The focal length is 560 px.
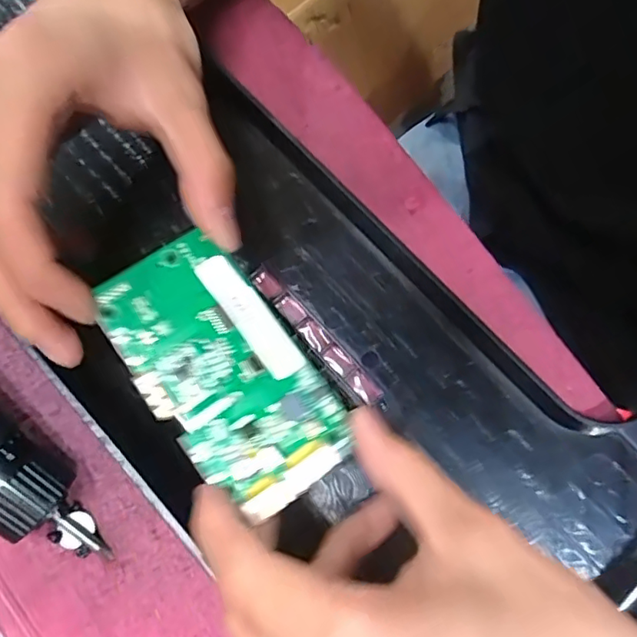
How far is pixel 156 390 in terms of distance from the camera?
0.185m

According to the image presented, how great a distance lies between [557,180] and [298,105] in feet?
0.620

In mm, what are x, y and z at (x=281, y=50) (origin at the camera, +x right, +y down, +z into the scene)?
(-19, -136, 287)

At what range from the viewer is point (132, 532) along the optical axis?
0.763ft

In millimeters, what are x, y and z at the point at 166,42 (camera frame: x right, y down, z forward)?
(-53, -97, 199)

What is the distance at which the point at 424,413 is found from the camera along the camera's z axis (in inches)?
9.35

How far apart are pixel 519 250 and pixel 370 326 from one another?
0.215m

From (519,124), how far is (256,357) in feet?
0.868

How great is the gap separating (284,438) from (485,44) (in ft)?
0.908

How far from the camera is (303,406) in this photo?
0.189m

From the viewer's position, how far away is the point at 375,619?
0.388ft

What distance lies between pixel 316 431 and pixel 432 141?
1.189 feet

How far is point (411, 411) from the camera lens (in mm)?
237

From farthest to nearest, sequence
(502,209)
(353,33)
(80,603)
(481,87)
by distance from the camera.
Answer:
1. (353,33)
2. (502,209)
3. (481,87)
4. (80,603)

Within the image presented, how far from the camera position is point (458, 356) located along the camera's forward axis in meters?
0.241

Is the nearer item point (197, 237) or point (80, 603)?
point (197, 237)

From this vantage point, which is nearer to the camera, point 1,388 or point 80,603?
point 80,603

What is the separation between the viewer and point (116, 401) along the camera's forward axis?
0.709 ft

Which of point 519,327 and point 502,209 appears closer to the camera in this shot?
point 519,327

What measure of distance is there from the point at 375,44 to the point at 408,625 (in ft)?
2.339

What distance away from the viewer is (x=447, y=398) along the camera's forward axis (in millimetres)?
238

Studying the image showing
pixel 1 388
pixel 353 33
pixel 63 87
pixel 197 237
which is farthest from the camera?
pixel 353 33

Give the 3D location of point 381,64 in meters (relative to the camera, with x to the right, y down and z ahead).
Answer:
(0.082, -0.329, 0.727)
